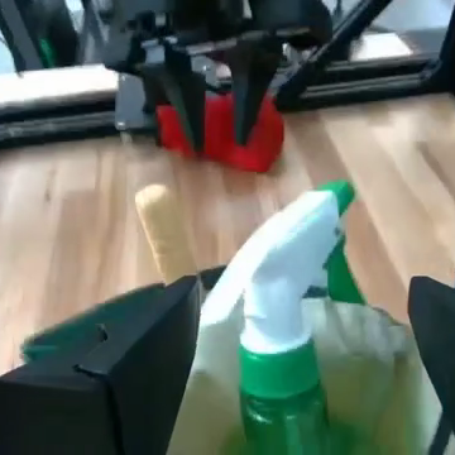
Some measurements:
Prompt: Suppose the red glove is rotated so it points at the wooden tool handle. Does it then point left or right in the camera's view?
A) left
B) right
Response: A) left

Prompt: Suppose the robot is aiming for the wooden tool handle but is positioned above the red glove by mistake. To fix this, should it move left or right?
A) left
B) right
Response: A) left

